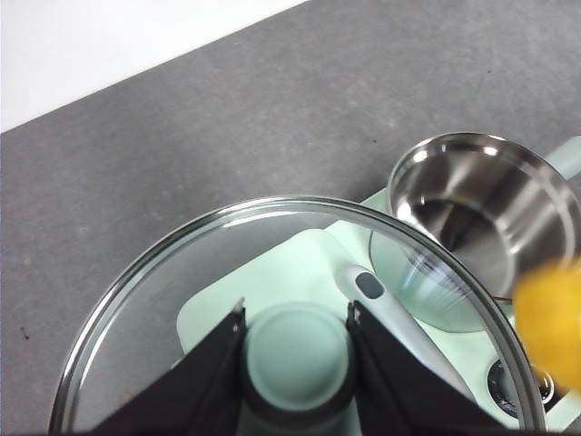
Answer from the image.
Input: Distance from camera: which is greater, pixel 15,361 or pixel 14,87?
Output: pixel 14,87
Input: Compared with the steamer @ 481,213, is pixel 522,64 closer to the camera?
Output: No.
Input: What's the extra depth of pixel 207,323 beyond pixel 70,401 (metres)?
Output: 0.207
